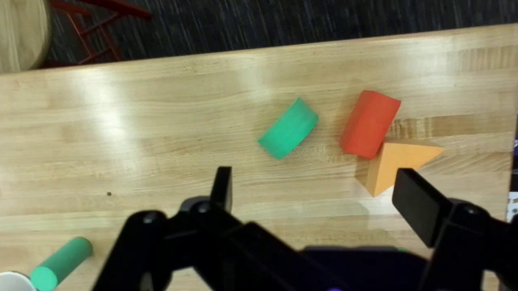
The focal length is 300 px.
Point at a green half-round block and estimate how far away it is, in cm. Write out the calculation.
Pixel: (289, 128)
Opposite edges: (268, 152), (310, 108)
Span in the image = sqrt((310 - 268)**2 + (152 - 108)**2) = 61 px
True span ~ 7.7 cm
Distance = focal length * true span / span in the image = 300 * 7.7 / 61 = 37.9 cm
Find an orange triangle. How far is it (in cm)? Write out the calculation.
Pixel: (399, 161)
Opposite edges: (359, 182), (421, 141)
Span in the image = sqrt((421 - 359)**2 + (182 - 141)**2) = 74 px
True span ~ 9.3 cm
Distance = focal length * true span / span in the image = 300 * 9.3 / 74 = 37.7 cm
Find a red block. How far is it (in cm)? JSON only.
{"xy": [370, 125], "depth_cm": 34.8}
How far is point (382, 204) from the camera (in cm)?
41.2
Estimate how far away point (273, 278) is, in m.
0.07
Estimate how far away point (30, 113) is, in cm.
40.5
